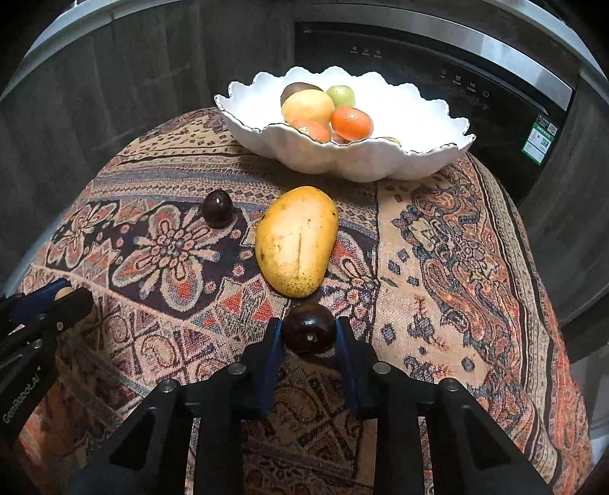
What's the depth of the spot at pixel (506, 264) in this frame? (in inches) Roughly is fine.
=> 6 in
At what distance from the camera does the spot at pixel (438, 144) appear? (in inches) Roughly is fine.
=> 8 in
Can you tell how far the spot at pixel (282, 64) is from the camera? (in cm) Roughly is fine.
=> 45 cm
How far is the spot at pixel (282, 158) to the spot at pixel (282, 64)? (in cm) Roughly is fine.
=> 51 cm
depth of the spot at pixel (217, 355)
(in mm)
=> 117 mm
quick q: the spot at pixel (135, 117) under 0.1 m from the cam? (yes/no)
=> No
